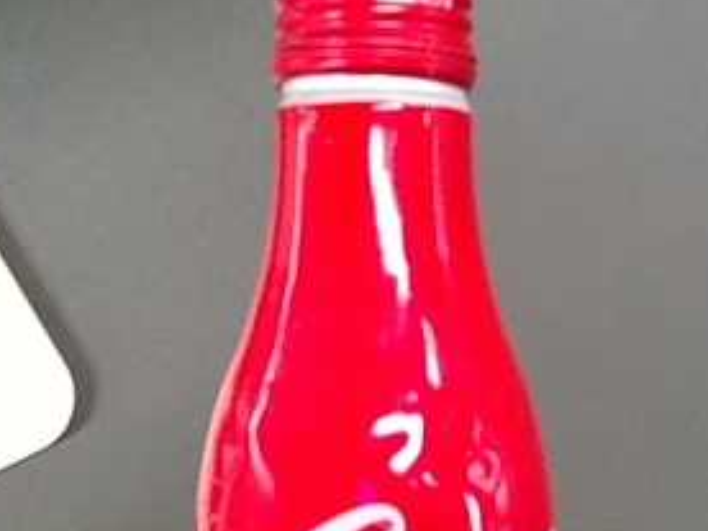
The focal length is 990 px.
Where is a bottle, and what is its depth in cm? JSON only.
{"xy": [375, 522], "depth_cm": 12.0}
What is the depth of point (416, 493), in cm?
12.1
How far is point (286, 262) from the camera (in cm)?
13.0
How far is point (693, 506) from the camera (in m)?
0.578
